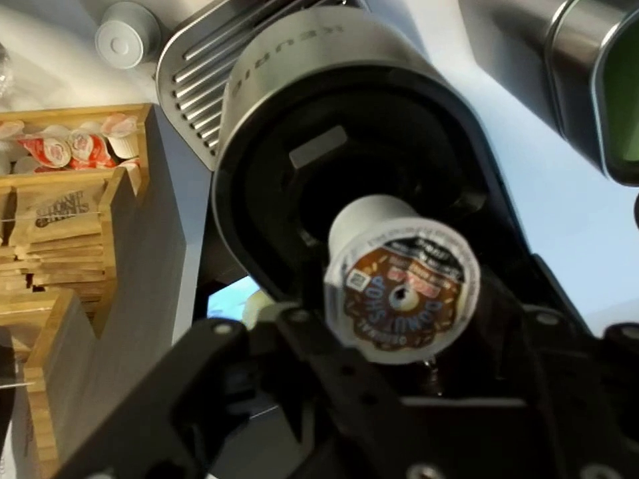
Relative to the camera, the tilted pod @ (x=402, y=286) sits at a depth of 0.150 m.
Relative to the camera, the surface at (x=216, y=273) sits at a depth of 0.344 m.
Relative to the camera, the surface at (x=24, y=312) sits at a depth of 0.245 m.
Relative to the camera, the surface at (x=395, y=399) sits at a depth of 0.089 m.
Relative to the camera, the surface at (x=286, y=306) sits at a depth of 0.131 m.
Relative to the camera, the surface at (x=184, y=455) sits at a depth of 0.081 m.
